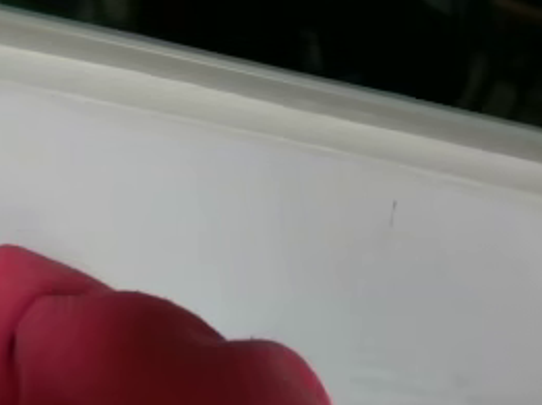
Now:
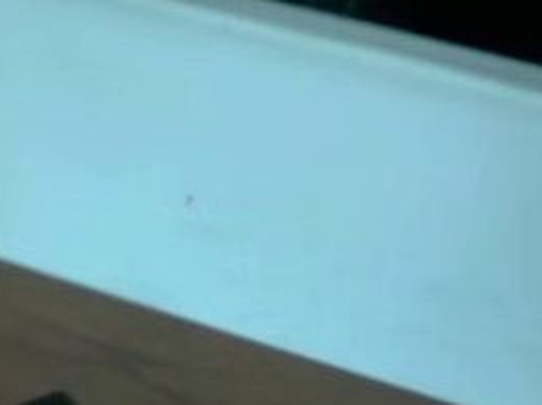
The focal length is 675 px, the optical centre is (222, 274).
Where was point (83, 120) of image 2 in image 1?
out of view
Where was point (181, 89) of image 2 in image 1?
out of view
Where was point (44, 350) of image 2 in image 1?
out of view
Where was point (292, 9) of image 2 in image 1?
out of view
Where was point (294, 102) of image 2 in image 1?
out of view
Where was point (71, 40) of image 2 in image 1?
out of view
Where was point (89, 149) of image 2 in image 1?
out of view
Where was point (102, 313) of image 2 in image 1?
out of view
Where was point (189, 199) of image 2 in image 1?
out of view
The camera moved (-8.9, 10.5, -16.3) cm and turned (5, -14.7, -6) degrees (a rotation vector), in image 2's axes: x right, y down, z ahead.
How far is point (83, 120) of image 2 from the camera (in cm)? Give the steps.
In image 1: out of view, so can't triangulate
Estimated depth ≈ 70.5 cm
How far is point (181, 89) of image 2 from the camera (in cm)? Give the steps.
In image 1: out of view, so can't triangulate
Estimated depth ≈ 65.5 cm
